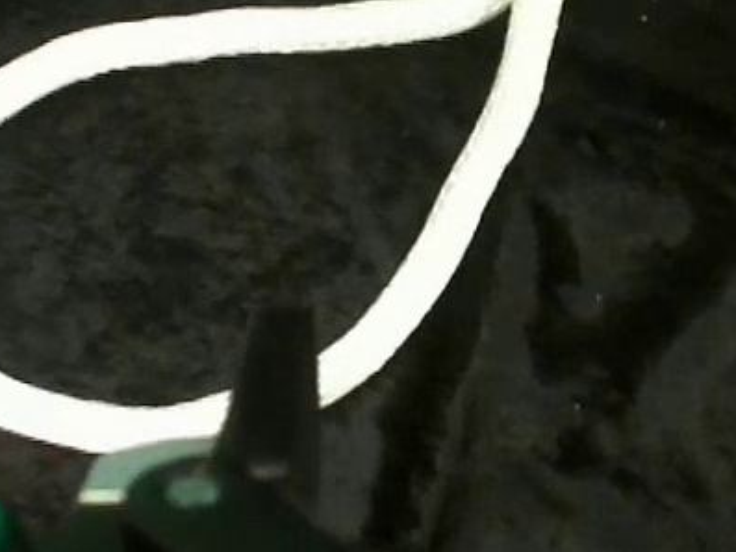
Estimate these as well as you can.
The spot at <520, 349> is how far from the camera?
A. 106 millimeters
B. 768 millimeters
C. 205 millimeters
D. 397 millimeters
D
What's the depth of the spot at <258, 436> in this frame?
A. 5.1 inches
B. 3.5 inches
A
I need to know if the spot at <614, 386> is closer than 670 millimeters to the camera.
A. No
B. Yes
B
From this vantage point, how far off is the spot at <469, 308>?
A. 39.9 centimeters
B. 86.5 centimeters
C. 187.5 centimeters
A
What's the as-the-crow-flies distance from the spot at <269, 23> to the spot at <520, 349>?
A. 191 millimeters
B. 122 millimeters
B
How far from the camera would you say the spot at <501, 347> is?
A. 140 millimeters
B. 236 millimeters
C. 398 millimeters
C
